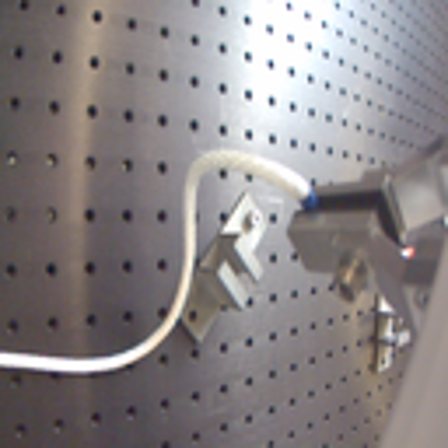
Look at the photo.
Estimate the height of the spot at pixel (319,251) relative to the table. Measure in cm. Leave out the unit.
13.9
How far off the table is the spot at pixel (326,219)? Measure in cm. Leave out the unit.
14.5
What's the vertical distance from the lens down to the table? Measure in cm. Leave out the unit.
22.4
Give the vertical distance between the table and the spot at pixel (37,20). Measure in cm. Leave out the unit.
0.0
